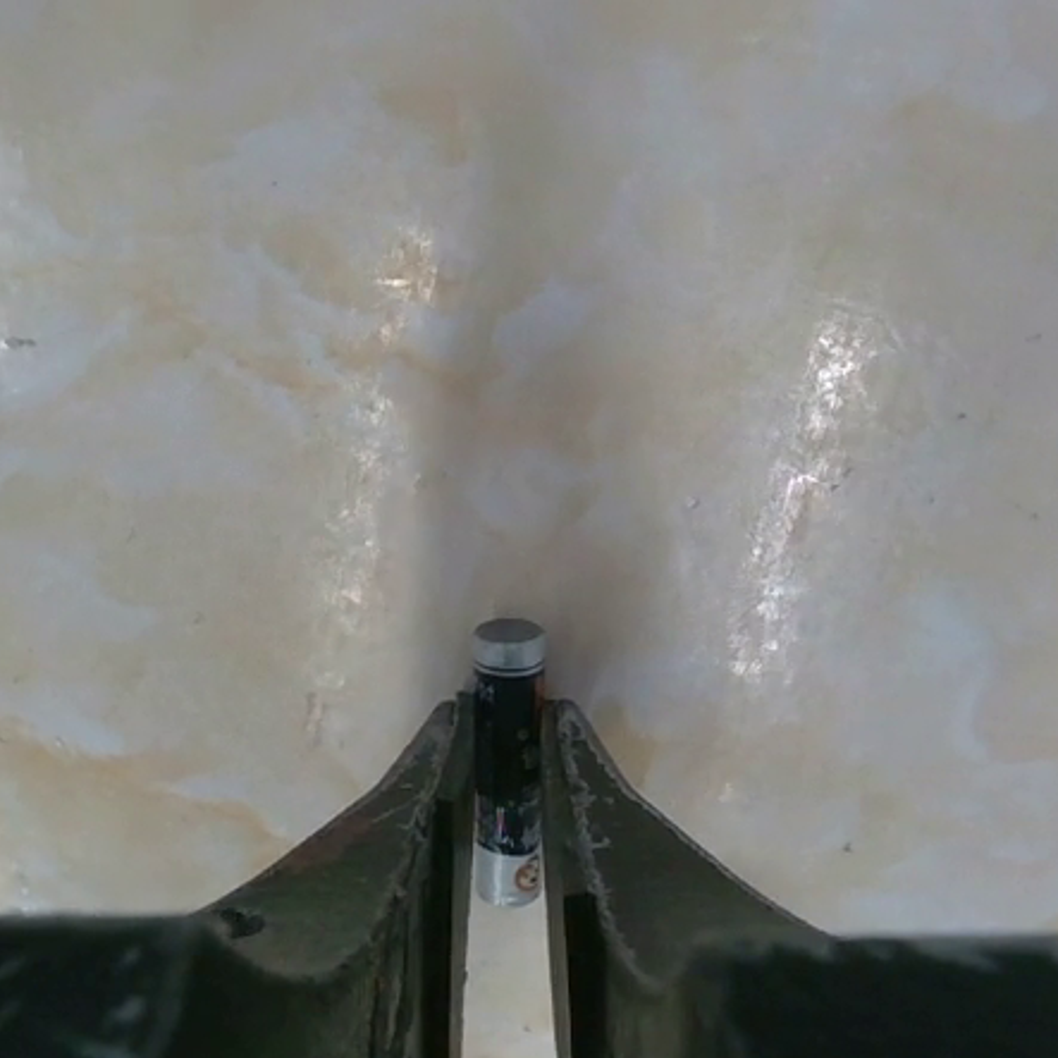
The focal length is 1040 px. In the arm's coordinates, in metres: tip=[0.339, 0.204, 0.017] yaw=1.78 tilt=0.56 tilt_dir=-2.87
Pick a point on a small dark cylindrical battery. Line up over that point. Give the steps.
Small dark cylindrical battery: pixel (509, 643)
Where the gripper would land: (508, 722)
Gap right in the image: about 0.001 m
Gap up in the image: about 0.012 m
Image right, in the arm's axes = (cos(yaw), sin(yaw)) = (cos(1.78), sin(1.78)) = (-0.208, 0.978)
Image up, in the arm's axes = (-sin(yaw), cos(yaw)) = (-0.978, -0.208)
Move = gap right * image right + gap up * image up = 0.001 * (-0.208, 0.978) + 0.012 * (-0.978, -0.208) = (-0.012, -0.002) m
New position = tip + move = (0.339, 0.204) + (-0.012, -0.002) = (0.327, 0.202) m
Distance to move = sqrt((-0.012)^2 + (-0.002)^2) = 0.012 m
Lined up before the move (within 0.02 m)? 0.012 < 0.02, so yes
